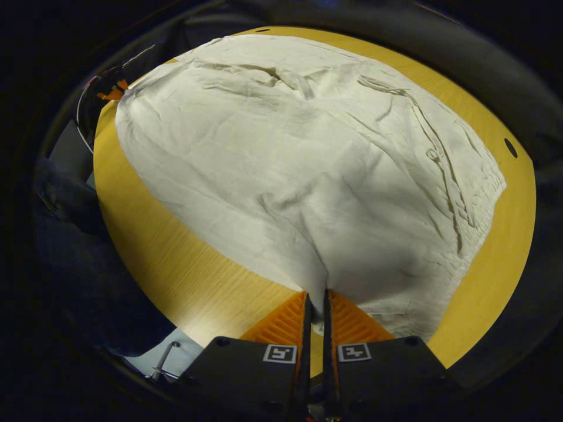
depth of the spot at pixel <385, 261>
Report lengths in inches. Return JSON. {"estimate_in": 5.1}
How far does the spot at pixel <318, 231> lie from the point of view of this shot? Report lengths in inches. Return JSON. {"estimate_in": 5.5}
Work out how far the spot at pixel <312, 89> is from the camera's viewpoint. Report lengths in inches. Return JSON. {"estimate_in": 7.0}
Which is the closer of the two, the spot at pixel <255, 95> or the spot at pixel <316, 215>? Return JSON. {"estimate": "spot at pixel <316, 215>"}
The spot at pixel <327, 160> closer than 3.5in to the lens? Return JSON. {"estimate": false}
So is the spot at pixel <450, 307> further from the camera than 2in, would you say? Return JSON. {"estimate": true}
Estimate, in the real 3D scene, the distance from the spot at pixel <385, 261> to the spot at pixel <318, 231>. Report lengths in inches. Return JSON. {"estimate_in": 2.5}
